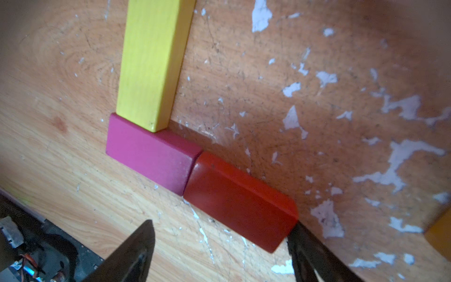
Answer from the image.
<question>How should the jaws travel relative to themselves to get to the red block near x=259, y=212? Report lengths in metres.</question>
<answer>right by 0.020 metres, up by 0.017 metres and back by 0.003 metres</answer>
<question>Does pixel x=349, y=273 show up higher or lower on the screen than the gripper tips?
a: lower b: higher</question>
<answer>a</answer>
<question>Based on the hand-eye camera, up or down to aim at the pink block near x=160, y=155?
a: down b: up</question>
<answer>b</answer>
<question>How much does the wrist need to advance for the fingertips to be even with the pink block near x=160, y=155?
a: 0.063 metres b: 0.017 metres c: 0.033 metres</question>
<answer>b</answer>
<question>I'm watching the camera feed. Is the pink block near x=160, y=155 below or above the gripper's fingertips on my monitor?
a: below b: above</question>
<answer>b</answer>
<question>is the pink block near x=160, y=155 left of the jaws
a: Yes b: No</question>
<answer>a</answer>
